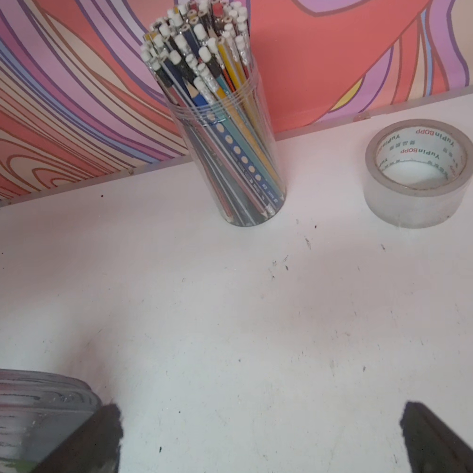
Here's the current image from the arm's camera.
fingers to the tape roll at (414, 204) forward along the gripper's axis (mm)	215
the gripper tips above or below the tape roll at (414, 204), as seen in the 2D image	below
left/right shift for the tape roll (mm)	right by 138
